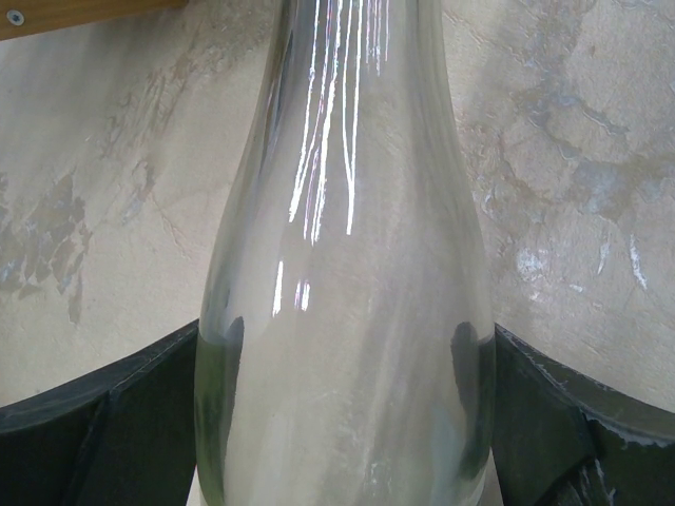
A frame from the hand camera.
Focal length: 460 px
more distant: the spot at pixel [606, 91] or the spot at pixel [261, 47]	The spot at pixel [261, 47].
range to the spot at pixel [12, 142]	401 mm.
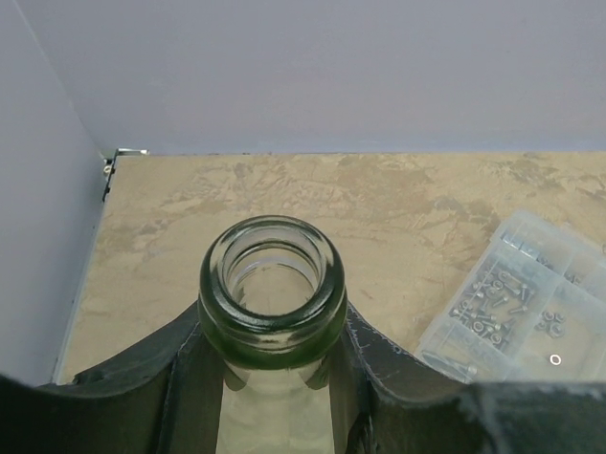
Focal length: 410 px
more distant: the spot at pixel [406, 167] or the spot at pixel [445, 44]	The spot at pixel [406, 167].
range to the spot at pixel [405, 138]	515 mm.
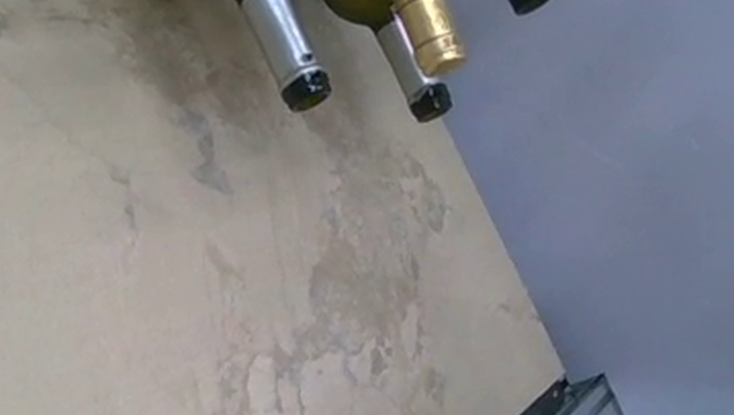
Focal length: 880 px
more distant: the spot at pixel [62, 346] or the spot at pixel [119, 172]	The spot at pixel [119, 172].
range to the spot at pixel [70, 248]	433 mm.
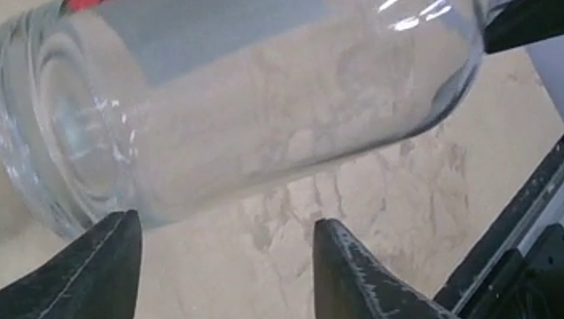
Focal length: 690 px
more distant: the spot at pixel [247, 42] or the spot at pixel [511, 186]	The spot at pixel [511, 186].
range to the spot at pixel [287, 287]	393 mm.
